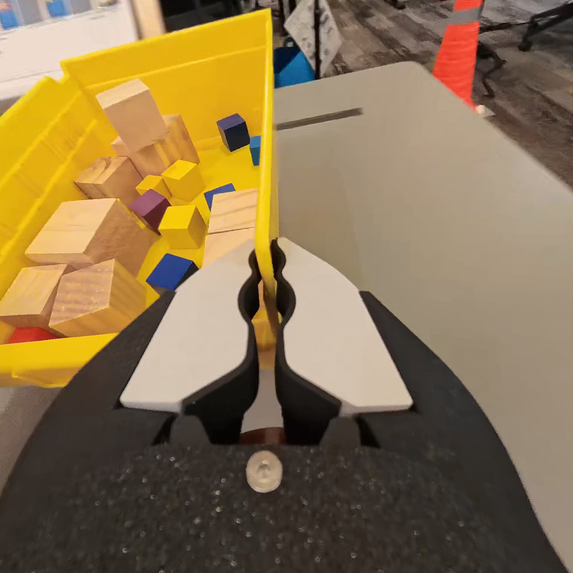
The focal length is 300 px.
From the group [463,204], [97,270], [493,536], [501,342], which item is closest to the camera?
[493,536]

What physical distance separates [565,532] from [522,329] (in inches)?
4.32

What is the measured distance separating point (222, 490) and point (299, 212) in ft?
0.987

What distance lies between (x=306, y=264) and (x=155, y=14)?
1.353 ft

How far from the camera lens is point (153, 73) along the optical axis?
0.273 m

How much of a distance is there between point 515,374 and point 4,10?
63.0 cm

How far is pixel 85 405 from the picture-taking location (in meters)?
0.062

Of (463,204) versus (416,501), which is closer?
(416,501)

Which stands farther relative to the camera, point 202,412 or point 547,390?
point 547,390

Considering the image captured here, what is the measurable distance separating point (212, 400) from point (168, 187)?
9.73 inches

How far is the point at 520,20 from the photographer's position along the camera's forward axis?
2.356m

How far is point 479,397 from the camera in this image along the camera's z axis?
0.650 feet

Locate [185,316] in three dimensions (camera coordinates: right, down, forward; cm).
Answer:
(-2.9, 0.8, 8.4)

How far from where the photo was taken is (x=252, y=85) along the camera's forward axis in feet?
0.937

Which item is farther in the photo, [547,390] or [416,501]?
[547,390]

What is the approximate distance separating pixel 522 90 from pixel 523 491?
2397 millimetres

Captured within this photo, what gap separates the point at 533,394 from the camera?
195mm

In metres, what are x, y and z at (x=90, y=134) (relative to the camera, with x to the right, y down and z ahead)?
(-0.202, -0.157, 0.282)

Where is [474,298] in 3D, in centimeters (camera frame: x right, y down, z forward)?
(14.1, 0.7, 23.8)

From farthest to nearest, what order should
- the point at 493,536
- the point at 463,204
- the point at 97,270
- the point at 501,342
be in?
1. the point at 463,204
2. the point at 501,342
3. the point at 97,270
4. the point at 493,536

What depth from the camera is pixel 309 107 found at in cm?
48.0

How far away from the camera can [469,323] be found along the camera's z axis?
0.227 m

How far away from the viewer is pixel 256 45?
259 millimetres
